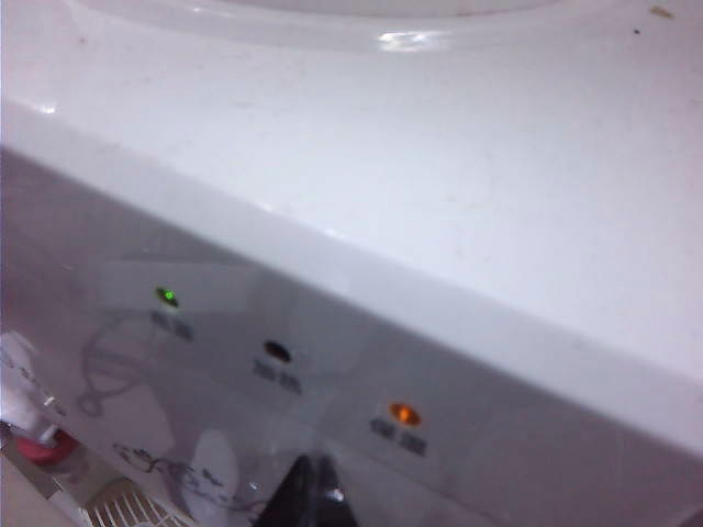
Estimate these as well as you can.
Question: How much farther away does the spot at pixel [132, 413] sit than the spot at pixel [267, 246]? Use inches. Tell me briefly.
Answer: 2.7 inches, approximately.

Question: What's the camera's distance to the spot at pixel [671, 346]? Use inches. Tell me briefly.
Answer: Roughly 2.4 inches.

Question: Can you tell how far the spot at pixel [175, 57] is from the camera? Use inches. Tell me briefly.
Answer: Somewhere near 4.3 inches.

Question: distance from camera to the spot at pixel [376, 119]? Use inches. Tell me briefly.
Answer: Roughly 3.8 inches.

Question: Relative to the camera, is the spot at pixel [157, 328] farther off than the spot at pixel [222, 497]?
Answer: No.

